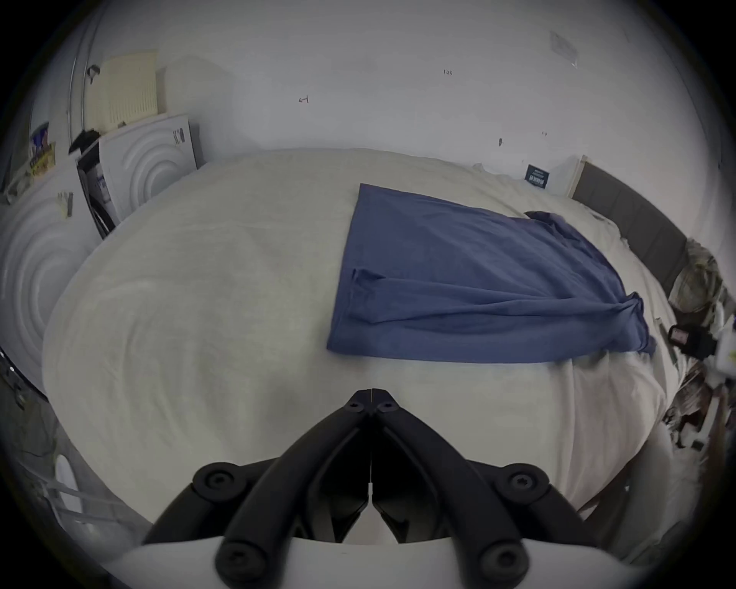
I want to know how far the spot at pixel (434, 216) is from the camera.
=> 355 mm
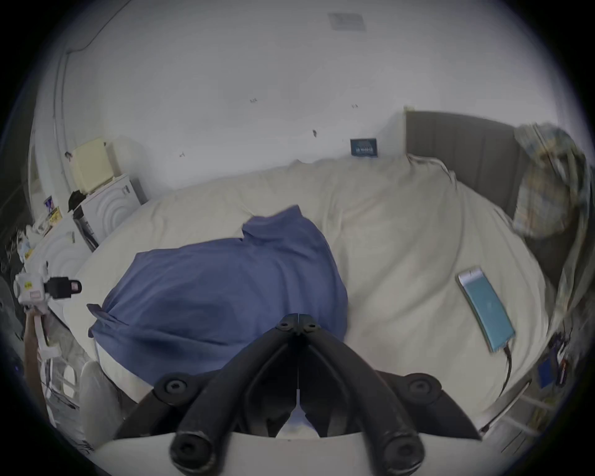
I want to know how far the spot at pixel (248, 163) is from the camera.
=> 1094 mm
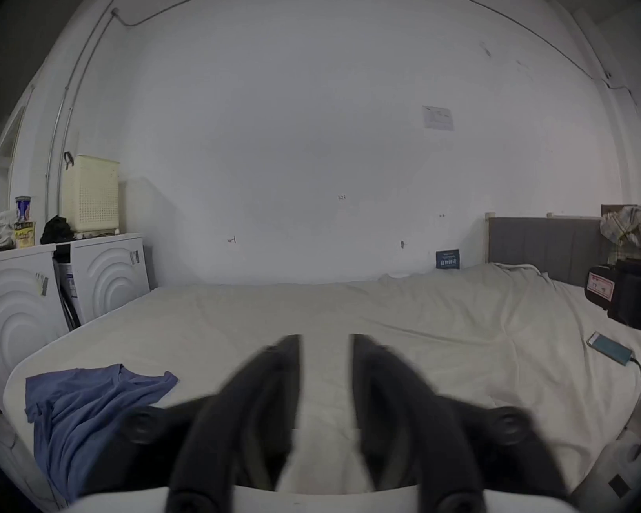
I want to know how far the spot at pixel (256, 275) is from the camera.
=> 1253 mm
